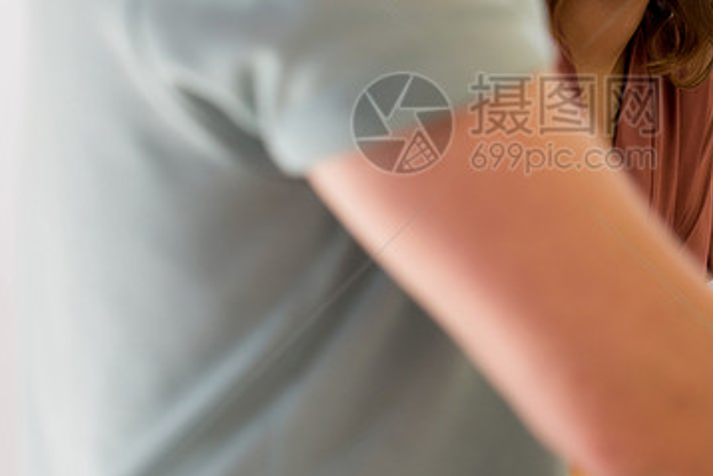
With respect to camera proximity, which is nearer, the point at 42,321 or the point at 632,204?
the point at 632,204

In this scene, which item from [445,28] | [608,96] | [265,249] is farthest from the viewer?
[608,96]

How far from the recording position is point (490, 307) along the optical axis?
0.41m

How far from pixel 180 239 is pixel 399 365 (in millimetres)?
94

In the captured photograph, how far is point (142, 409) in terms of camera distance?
0.50m

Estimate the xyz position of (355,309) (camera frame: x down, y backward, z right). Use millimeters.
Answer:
(24, -496, 0)

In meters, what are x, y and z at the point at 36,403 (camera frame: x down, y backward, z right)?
(0.06, -0.55, -0.12)

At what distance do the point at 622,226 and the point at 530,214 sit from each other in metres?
0.03

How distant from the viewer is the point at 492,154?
405mm

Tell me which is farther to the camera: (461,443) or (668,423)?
(461,443)

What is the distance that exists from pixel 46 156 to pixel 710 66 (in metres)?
1.18

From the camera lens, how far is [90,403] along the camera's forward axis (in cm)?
51

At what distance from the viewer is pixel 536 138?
0.41 meters

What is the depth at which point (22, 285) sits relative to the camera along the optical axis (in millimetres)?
542

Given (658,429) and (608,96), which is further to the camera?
(608,96)

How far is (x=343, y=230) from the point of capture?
48 centimetres

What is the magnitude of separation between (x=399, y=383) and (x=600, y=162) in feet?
0.42

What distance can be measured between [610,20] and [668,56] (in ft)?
0.24

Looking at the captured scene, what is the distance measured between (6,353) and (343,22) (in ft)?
6.85

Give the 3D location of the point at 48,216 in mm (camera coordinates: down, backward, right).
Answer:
(-8, -501, -103)

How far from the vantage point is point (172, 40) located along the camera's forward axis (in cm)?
41

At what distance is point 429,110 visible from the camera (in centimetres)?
40

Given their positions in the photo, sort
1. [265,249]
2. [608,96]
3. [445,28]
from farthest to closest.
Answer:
[608,96], [265,249], [445,28]
